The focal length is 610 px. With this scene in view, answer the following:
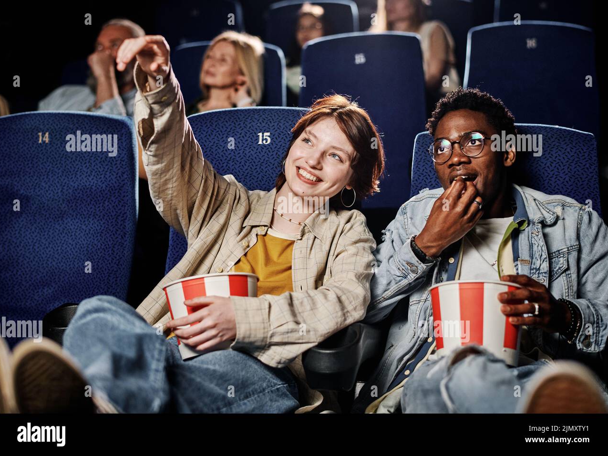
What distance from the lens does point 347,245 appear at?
1360 millimetres

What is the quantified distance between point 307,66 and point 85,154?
32.1 inches

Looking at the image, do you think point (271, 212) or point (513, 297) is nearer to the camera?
point (513, 297)

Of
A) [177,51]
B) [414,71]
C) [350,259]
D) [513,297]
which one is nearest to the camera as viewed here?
[513,297]

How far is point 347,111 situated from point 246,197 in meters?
0.32

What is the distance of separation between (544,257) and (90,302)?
0.95m

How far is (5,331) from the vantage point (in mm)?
1511

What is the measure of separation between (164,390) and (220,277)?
0.23 metres

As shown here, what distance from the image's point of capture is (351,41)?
2.00m

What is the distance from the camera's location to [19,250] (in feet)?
5.06

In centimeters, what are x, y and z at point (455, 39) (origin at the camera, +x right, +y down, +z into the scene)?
(68, -84, 273)

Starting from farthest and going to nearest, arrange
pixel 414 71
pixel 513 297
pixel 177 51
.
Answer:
pixel 177 51 → pixel 414 71 → pixel 513 297

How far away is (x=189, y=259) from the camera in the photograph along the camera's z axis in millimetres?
1373

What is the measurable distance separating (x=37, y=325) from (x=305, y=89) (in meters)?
1.08

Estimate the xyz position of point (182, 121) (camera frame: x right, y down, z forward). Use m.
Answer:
(-0.26, -0.23, 1.30)

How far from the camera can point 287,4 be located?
2988 millimetres

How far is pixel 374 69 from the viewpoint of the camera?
1.94 m

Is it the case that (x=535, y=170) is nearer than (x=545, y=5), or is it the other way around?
(x=535, y=170)

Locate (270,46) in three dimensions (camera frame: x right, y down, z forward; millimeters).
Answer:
(-131, -702, 2361)

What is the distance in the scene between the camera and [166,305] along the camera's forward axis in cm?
136

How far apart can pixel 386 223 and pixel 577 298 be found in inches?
21.1

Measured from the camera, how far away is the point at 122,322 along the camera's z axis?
101 centimetres

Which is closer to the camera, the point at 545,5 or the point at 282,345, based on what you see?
the point at 282,345
